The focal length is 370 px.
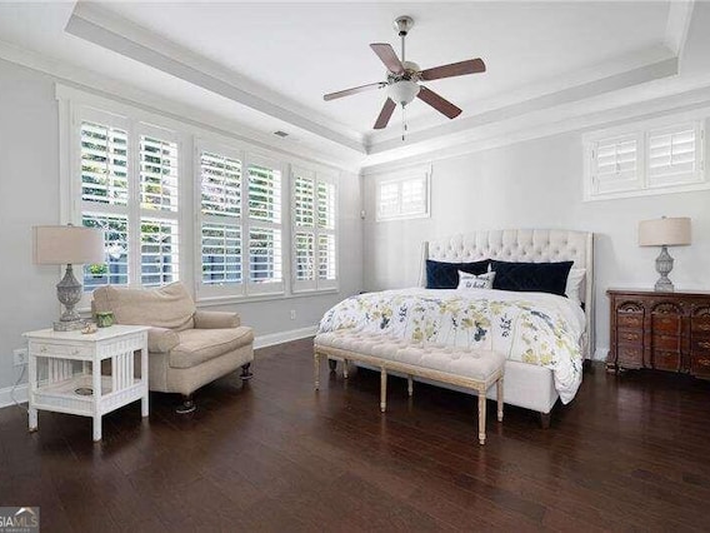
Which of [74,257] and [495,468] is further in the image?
[74,257]

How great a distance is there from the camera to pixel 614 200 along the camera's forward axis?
13.7ft

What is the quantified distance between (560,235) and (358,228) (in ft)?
10.7

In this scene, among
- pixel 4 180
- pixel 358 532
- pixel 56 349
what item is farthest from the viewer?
pixel 4 180

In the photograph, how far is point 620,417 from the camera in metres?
2.71

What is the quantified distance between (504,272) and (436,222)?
1722 mm

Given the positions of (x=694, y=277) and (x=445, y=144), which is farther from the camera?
(x=445, y=144)

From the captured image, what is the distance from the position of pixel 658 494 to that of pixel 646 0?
11.0 ft

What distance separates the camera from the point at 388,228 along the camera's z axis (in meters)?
6.34

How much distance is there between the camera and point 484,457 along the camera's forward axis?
86.0 inches

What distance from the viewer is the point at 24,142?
3.09m

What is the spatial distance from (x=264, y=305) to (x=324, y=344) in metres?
1.98

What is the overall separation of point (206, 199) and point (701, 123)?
209 inches

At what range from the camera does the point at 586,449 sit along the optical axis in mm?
2248

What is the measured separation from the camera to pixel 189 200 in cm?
423

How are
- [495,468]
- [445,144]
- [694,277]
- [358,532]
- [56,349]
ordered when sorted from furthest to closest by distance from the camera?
[445,144]
[694,277]
[56,349]
[495,468]
[358,532]

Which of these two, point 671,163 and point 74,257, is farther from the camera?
point 671,163

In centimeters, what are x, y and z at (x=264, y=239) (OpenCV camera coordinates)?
(-122, -36, 503)

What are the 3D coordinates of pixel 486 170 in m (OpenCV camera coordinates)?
(1.85, -1.34, 5.18)

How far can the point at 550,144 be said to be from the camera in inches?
182

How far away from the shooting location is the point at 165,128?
4.02 metres

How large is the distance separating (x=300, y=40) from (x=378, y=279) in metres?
3.99

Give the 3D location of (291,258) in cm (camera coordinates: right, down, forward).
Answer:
(-91, -12, 540)
